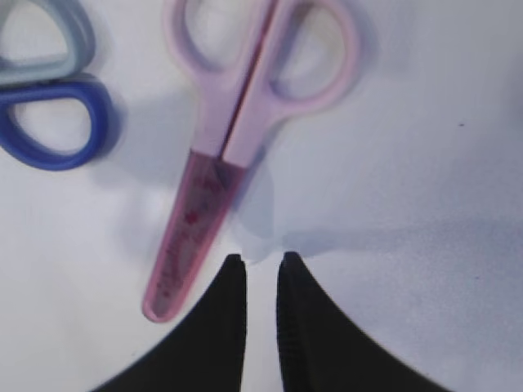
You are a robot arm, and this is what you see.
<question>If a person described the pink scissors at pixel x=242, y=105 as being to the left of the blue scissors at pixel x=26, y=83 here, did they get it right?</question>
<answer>no</answer>
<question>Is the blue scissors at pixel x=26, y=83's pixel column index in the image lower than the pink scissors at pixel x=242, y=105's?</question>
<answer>yes</answer>
